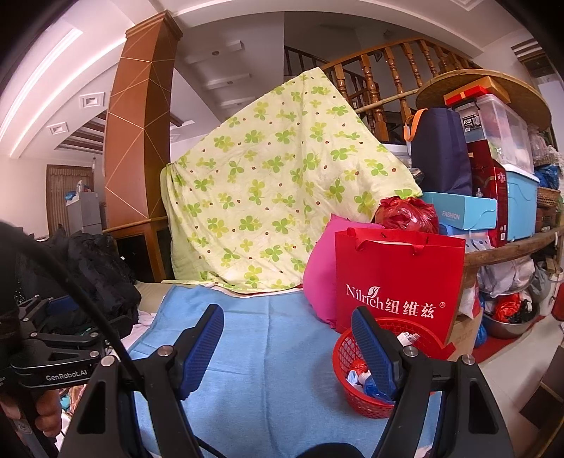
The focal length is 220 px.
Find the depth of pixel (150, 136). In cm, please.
Its depth is about 106 cm.
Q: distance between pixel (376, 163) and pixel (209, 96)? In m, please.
That's roughly 3.59 m.
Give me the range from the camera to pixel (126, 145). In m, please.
Roughly 0.98 m.
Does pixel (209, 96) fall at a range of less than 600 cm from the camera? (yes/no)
Yes.
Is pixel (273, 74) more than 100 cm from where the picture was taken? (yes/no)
Yes.
